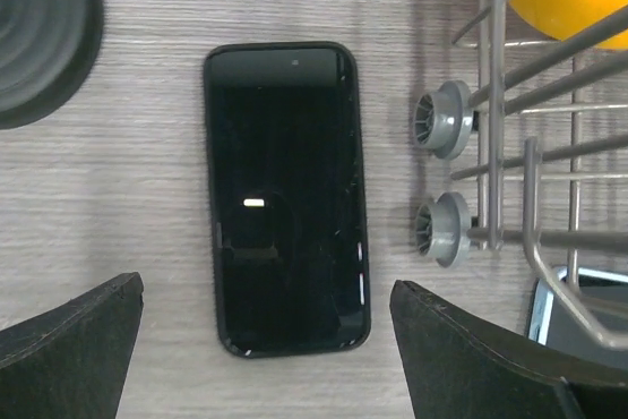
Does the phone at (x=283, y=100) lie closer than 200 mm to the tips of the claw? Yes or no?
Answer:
yes
